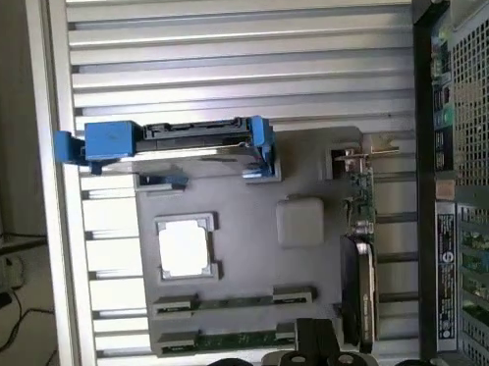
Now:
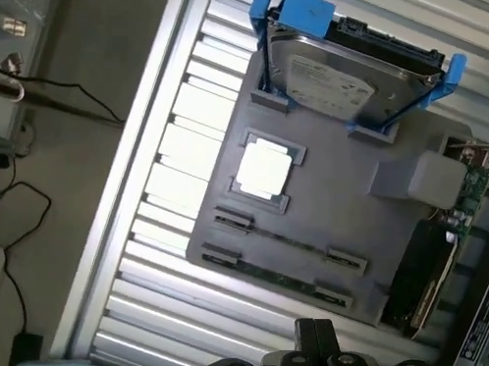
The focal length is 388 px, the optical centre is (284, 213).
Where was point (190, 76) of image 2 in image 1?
[88, 191]
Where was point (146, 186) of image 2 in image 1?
[92, 305]
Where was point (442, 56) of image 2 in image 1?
[247, 118]
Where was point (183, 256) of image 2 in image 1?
[150, 352]
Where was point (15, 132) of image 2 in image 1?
[2, 271]
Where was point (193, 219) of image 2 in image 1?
[145, 316]
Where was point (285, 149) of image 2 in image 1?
[195, 222]
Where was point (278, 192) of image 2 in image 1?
[206, 263]
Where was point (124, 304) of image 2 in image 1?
out of view
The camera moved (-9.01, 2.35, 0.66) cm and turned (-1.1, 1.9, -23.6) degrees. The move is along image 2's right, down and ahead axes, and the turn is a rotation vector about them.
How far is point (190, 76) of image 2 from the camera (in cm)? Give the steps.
In image 1: (88, 191)
Lens distortion: small
Without the rotation = (88, 191) rotated by (1.1, -1.9, 23.6) degrees = (99, 102)
Shift in x = 99 - 190 = -91 px
Pixels from centre = 99 - 284 = -185 px
Depth = (focal length · move right - pixels from centre · move ahead) / shift = (388 · (-9.01) - (-185) · 0.66) / (-91) = (-3495.88 - (-122.1)) / (-91) = -3373.78 / (-91) = 37.1 cm
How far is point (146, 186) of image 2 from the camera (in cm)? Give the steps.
In image 1: (92, 305)
Lens distortion: small
Without the rotation = (92, 305) rotated by (1.1, -1.9, 23.6) degrees = (57, 211)
Shift in x = 57 - 146 = -89 px
Pixels from centre = 57 - 284 = -227 px
Depth = (focal length · move right - pixels from centre · move ahead) / shift = (388 · (-9.01) - (-227) · 0.66) / (-89) = (-3495.88 - (-149.82)) / (-89) = -3346.06 / (-89) = 37.6 cm
